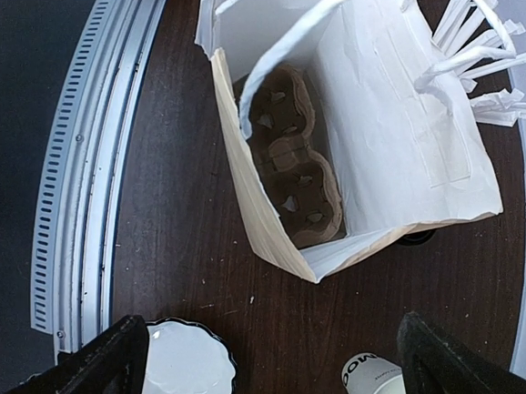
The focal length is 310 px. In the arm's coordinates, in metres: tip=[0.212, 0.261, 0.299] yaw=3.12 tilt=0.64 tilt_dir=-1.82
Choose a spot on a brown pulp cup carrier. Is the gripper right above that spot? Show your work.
Brown pulp cup carrier: at (297, 177)
Going straight down, the gripper lands at: (234, 265)
Gap right in the image ≈ 0.078 m
Gap up in the image ≈ 0.109 m
Image right, in the arm's axes = (cos(yaw), sin(yaw)) = (cos(3.12), sin(3.12)) = (-1.000, 0.022)
Image up, in the arm's axes = (-sin(yaw), cos(yaw)) = (-0.022, -1.000)
Move = gap right × image right + gap up × image up = 0.078 × (-1.000, 0.022) + 0.109 × (-0.022, -1.000) = (-0.080, -0.107) m
New position = tip + move = (0.212, 0.261) + (-0.080, -0.107) = (0.132, 0.154) m
Distance to move = √((-0.080)² + (-0.107)²) = 0.134 m
Lined up (within 0.02 m)? 0.134 ≥ 0.02, so no
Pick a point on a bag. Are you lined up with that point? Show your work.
Bag: at (341, 18)
Going straight down, the gripper lands at: (234, 265)
Gap right in the image ≈ 0.083 m
Gap up in the image ≈ 0.221 m
Image right, in the arm's axes = (cos(yaw), sin(yaw)) = (cos(3.12), sin(3.12)) = (-1.000, 0.022)
Image up, in the arm's axes = (-sin(yaw), cos(yaw)) = (-0.022, -1.000)
Move = gap right × image right + gap up × image up = 0.083 × (-1.000, 0.022) + 0.221 × (-0.022, -1.000) = (-0.088, -0.219) m
New position = tip + move = (0.212, 0.261) + (-0.088, -0.219) = (0.124, 0.042) m
Distance to move = √((-0.088)² + (-0.219)²) = 0.236 m
Lined up (within 0.02 m)? 0.236 ≥ 0.02, so no
